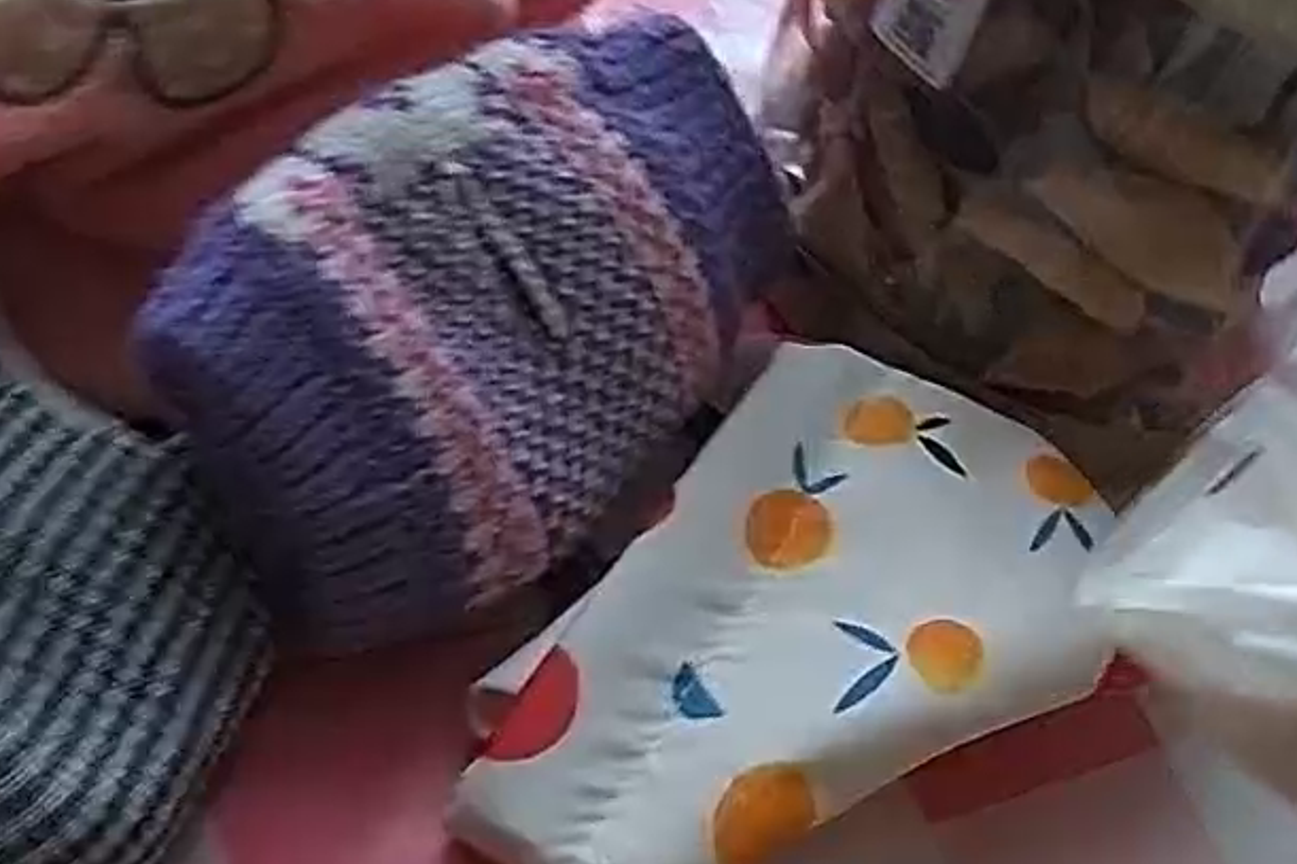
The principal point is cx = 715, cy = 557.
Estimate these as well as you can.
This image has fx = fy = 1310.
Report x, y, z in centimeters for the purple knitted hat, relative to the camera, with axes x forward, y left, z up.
18.2, 3.9, 3.6
